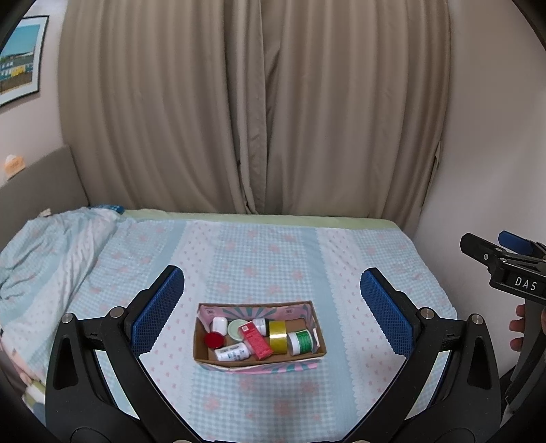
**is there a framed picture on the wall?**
yes, at the upper left

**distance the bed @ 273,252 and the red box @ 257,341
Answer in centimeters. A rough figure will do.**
42

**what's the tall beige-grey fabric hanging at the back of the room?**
a set of curtains

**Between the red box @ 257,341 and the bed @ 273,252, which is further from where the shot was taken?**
bed

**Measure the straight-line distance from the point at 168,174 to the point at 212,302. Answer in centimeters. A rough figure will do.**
66

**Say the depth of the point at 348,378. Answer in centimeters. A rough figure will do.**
42

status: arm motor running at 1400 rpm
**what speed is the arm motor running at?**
the arm motor is running at 1400 rpm.

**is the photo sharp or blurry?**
it looks sharp, with the room clearly in focus.

